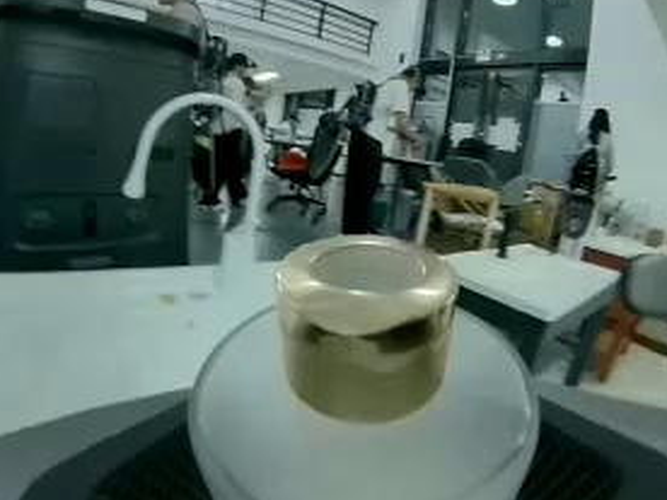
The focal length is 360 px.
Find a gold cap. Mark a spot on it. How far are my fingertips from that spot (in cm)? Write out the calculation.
Where the fingertips would meet: pixel (390, 377), depth ≈ 11.0 cm
Gold cap: pixel (363, 305), depth ≈ 6.8 cm
Forward = object depth - fingertip depth = 6.8 - 11.0 = -4.2 cm
Right of the fingertips ≈ -0.8 cm
Down from the fingertips ≈ -3.5 cm
Total distance = √(forward² + right² + down²) = √((-4.2)² + (-0.8)² + (-3.5)²) = 5.5 cm
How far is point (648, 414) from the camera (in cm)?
6.8
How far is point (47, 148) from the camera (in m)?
0.609
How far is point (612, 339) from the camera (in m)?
1.839
